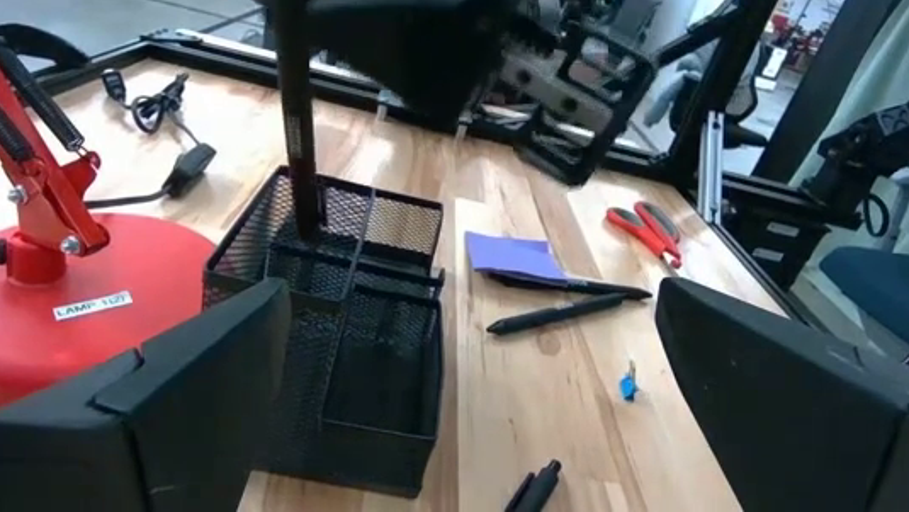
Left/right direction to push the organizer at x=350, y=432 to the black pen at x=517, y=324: right.
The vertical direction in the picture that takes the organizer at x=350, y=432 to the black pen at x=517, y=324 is up.
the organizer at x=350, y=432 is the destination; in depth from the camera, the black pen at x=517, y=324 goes closer
